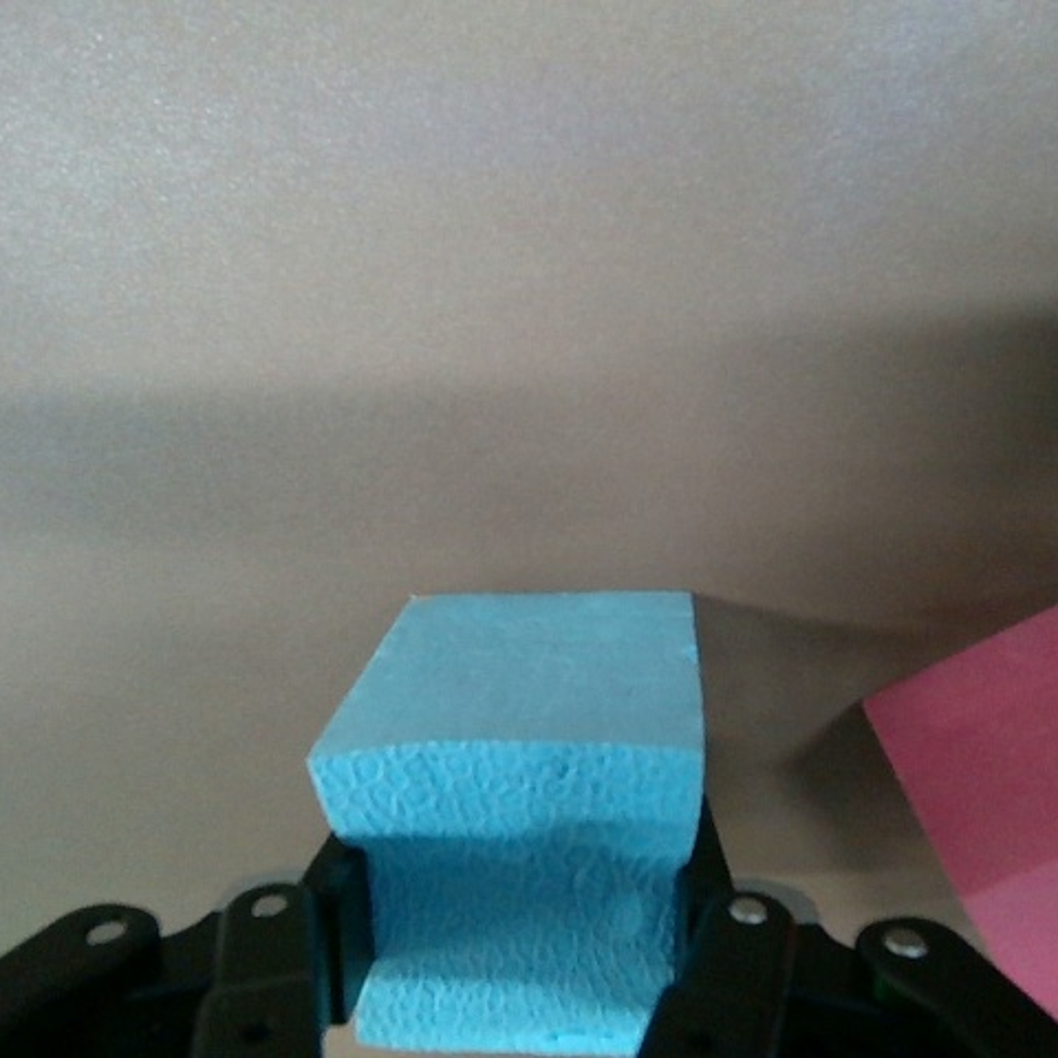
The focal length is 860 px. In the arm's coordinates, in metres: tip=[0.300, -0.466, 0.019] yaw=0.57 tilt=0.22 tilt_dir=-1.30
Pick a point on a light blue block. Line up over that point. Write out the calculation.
Light blue block: pixel (512, 759)
Spot straight below the gripper: (530, 861)
Gap right in the picture ~ 0.003 m
Gap up in the picture ~ 0.041 m
Picture right, in the arm's axes = (cos(yaw), sin(yaw)) = (cos(0.57), sin(0.57)) = (0.842, 0.540)
Picture up, in the arm's axes = (-sin(yaw), cos(yaw)) = (-0.540, 0.842)
Move = gap right * picture right + gap up * picture up = 0.003 * (0.842, 0.540) + 0.041 * (-0.540, 0.842) = (-0.020, 0.036) m
Target = tip + move = (0.300, -0.466) + (-0.020, 0.036) = (0.280, -0.430) m
Length of the move = sqrt((-0.020)**2 + 0.036**2) = 0.041 m
Already lined up (within 0.02 m)? 0.041 >= 0.02, so no
